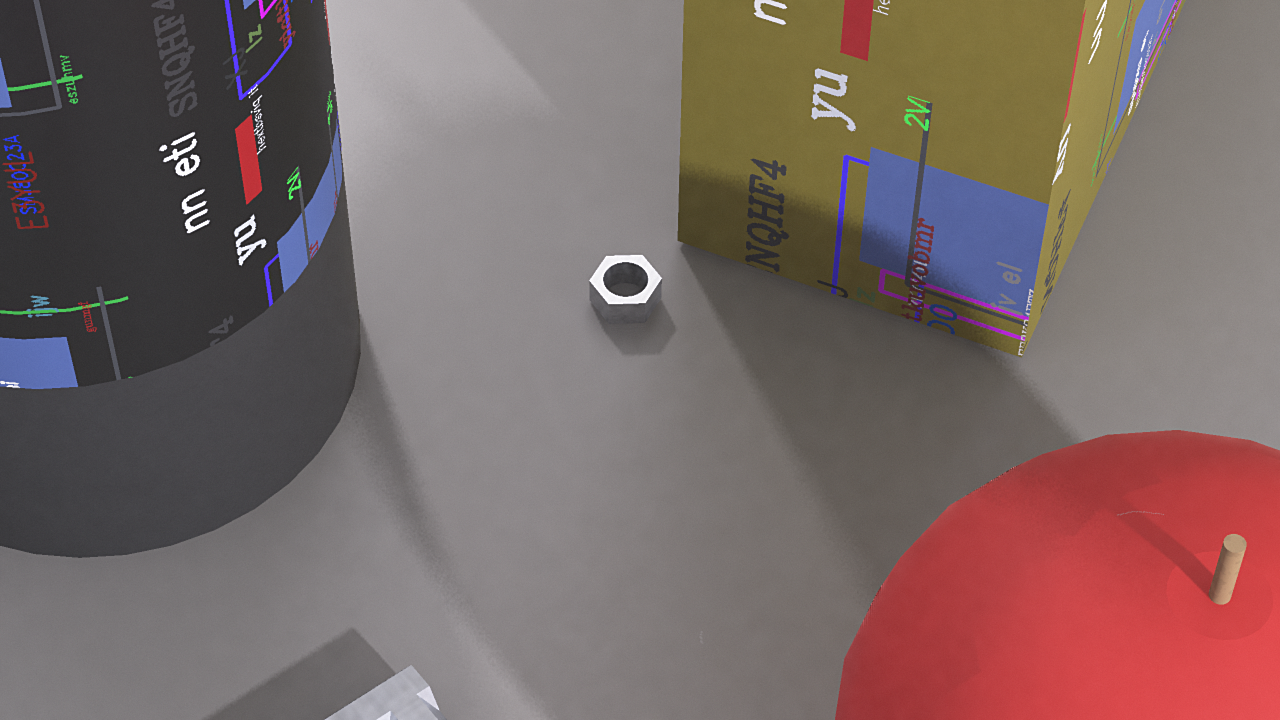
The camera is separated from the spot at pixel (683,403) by 43.8 cm.
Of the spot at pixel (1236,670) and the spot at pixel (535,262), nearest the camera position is the spot at pixel (1236,670).
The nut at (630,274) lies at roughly 45.0 cm from the camera.
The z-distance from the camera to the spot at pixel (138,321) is 38.1 cm.
